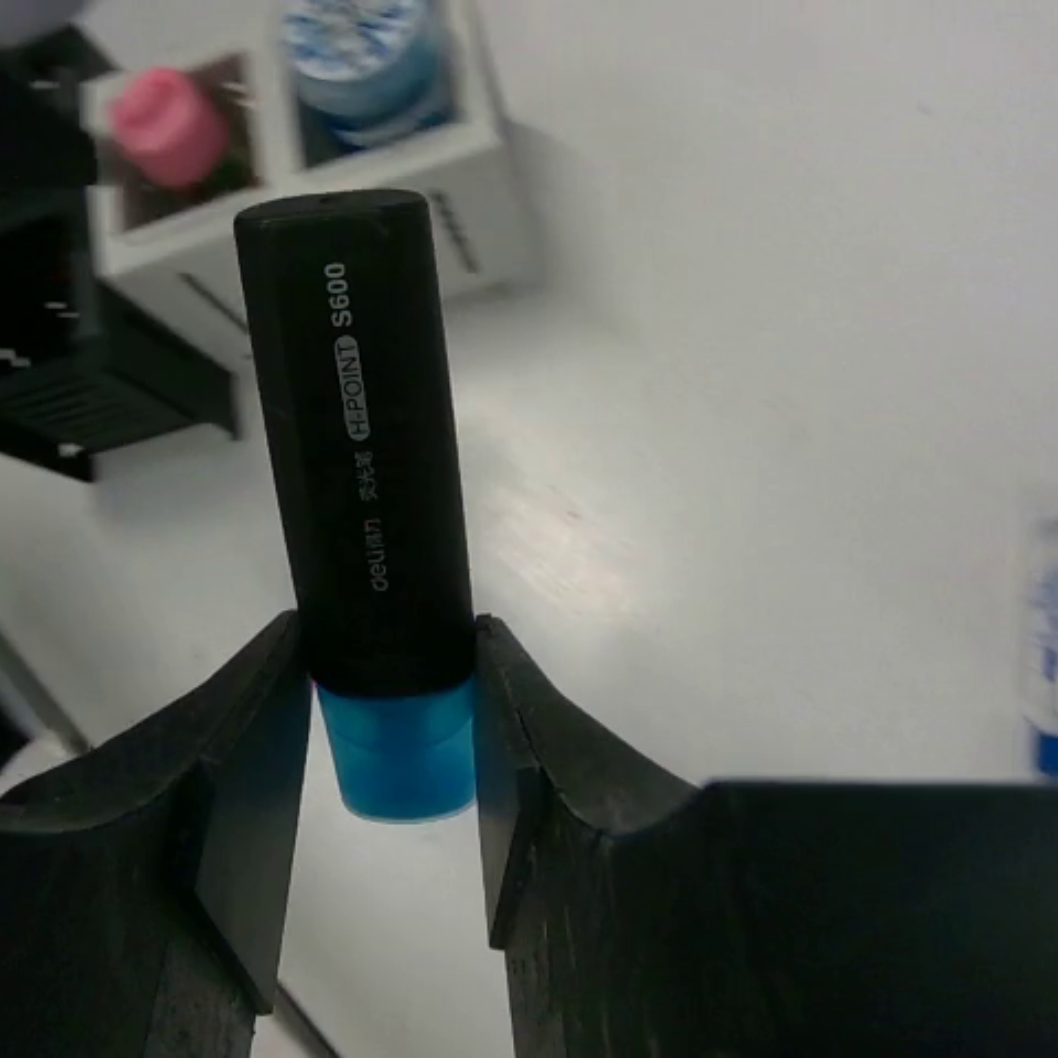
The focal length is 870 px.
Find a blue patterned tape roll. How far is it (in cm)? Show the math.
Pixel: (358, 45)
Endpoints: (292, 76), (450, 76)
Apparent span = 450 - 292 = 158 px
True span ≈ 6.4 cm
Distance from the camera = focal length × true span / apparent span = 870 × 6.4 / 158 = 35.2 cm
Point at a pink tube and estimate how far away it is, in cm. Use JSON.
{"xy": [175, 122], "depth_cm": 37.1}
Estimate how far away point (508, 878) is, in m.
0.102
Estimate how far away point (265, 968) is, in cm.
11.7
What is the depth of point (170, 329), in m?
0.444
